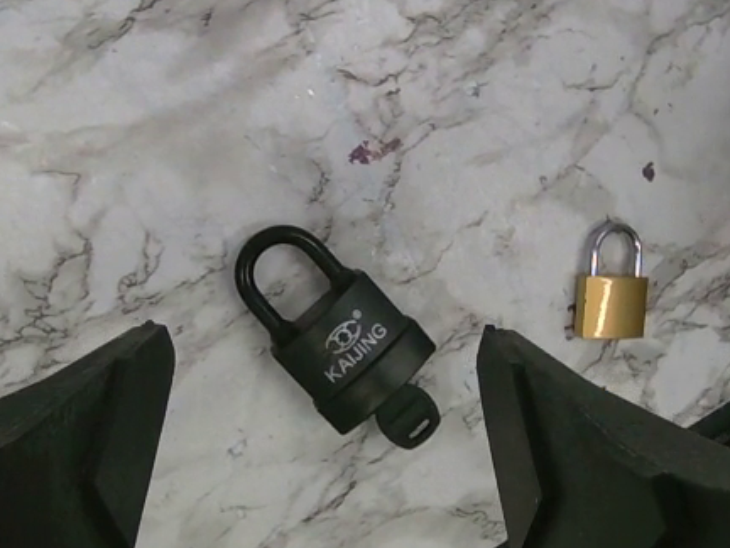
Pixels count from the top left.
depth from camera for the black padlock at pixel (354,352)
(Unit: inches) ~10.9 inches
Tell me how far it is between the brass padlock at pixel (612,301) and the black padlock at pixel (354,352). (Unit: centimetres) ~13.6 centimetres
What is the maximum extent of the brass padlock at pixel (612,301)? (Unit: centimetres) ~5.8 centimetres
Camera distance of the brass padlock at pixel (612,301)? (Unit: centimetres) ~32.2 centimetres
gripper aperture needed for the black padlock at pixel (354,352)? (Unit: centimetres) ~5.1 centimetres
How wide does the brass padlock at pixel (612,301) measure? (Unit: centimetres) ~3.4 centimetres
